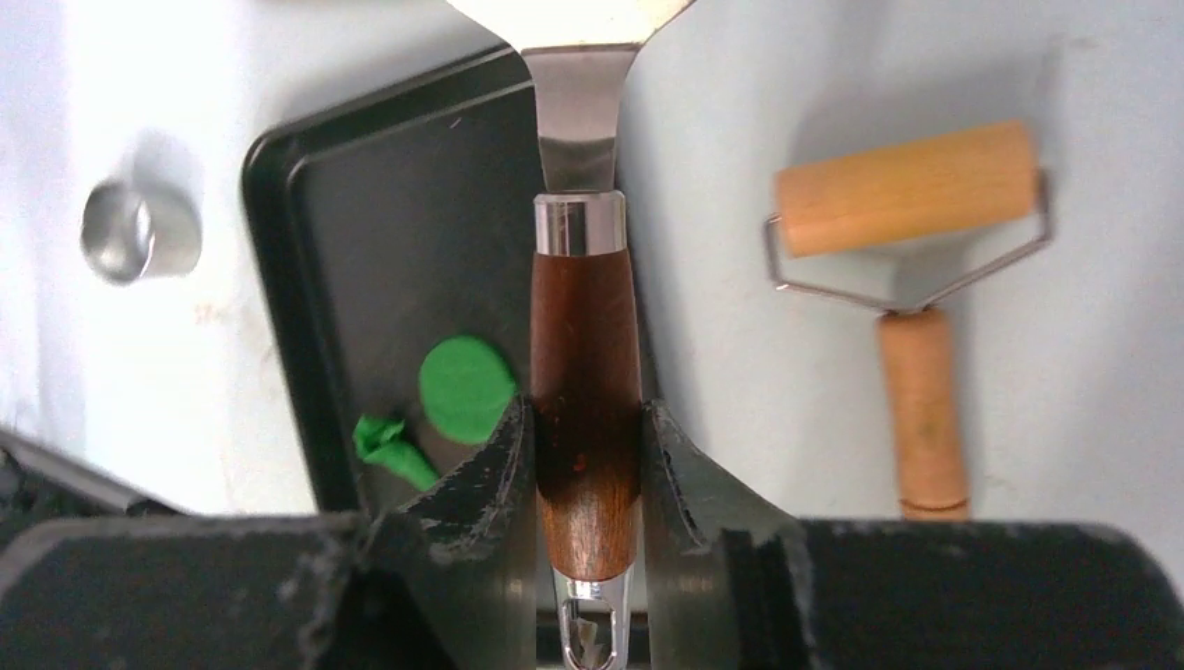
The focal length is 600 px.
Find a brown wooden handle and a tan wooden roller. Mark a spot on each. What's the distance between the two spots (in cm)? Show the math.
Brown wooden handle: pixel (585, 356), depth ≈ 12.4 cm
Tan wooden roller: pixel (951, 182), depth ≈ 23.1 cm
Gap in the image plane ≈ 15.4 cm
Depth gap = 23.1 − 12.4 = 10.7 cm
Total distance = √(gap in the image plane² + depth gap²) = √(15.4² + 10.7²) = 18.8 cm
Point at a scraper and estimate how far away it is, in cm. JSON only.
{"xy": [577, 38], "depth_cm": 11.5}
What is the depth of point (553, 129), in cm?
11.8
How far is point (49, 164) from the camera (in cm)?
45.9
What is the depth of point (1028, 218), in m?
0.257
